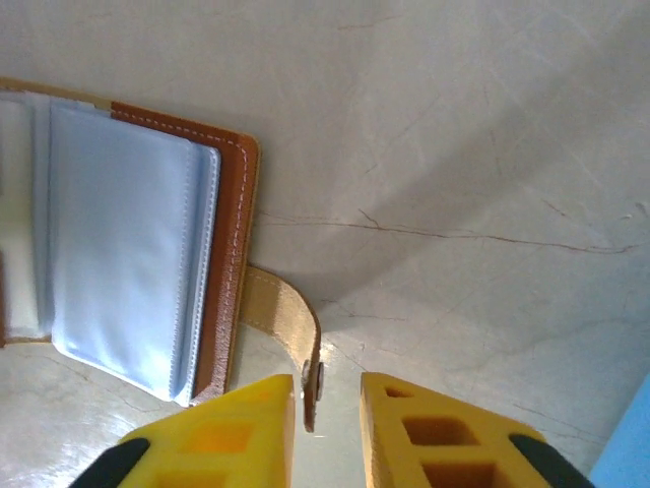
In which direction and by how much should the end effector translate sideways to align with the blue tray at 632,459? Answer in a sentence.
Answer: The lateral offset of the blue tray at 632,459 from the gripper fingertips is 3.2 in right.
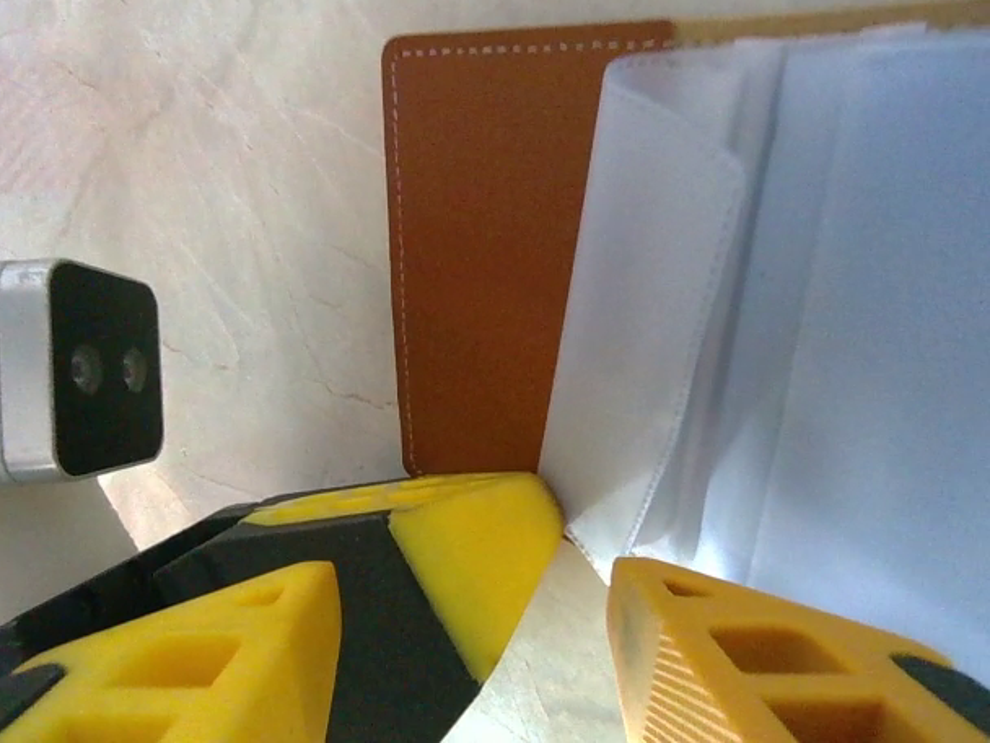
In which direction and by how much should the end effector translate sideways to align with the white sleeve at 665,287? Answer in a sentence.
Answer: The lateral offset of the white sleeve at 665,287 from the gripper fingertips is 1.4 in right.
